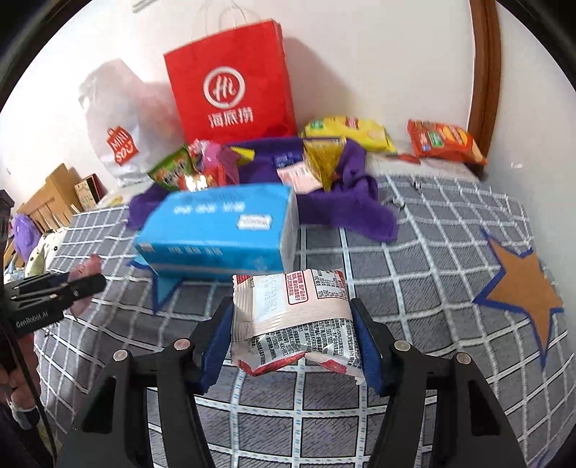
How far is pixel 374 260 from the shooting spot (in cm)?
20.6

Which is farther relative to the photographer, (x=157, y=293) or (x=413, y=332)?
(x=157, y=293)

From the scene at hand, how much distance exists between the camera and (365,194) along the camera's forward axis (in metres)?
0.224

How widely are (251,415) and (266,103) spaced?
429 millimetres

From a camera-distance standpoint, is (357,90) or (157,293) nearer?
(157,293)

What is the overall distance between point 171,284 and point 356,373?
0.201 meters

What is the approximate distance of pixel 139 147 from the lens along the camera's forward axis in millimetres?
365

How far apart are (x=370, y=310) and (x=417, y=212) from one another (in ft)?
0.490

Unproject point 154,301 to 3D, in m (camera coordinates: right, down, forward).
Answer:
(-0.144, 0.059, 0.195)

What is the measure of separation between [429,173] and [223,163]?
1.123ft

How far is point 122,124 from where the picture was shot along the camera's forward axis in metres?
0.312

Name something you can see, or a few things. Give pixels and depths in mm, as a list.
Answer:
- crumpled purple towel (345, 202): 224 mm
- blue tissue pack (219, 230): 173 mm
- orange snack bag (445, 139): 352 mm
- white-and-red snack packet (293, 320): 95 mm
- yellow snack bag (349, 131): 376 mm

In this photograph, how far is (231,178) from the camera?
30.5cm

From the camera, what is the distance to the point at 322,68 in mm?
361

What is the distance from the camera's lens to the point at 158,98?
0.359 metres

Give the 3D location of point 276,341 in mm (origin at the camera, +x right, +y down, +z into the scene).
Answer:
(-7, 42, 90)

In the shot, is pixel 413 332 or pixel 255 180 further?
pixel 255 180

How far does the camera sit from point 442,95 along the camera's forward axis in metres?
0.344
